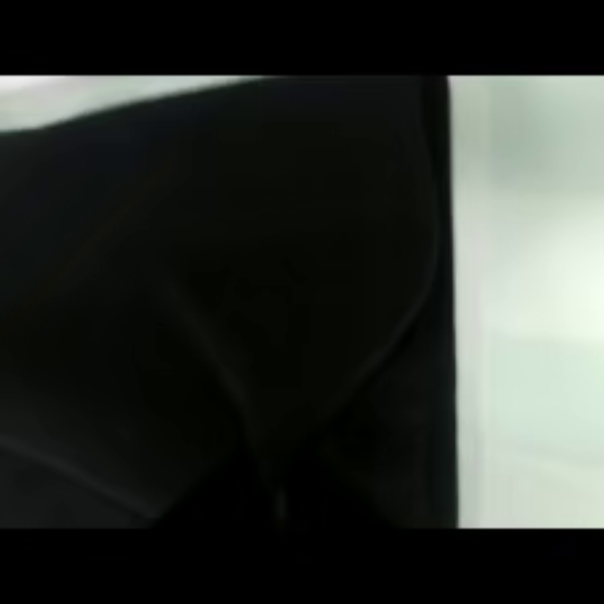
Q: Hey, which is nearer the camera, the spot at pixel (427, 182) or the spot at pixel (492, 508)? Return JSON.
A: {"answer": "spot at pixel (427, 182)"}
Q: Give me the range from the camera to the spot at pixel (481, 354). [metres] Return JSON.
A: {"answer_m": 0.191}
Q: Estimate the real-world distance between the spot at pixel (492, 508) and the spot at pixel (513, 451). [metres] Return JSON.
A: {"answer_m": 0.026}
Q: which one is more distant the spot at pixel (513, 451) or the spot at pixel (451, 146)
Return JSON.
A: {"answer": "spot at pixel (513, 451)"}
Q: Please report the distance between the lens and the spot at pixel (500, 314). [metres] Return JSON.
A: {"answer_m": 0.184}
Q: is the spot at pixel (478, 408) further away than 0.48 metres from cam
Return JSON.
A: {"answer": false}
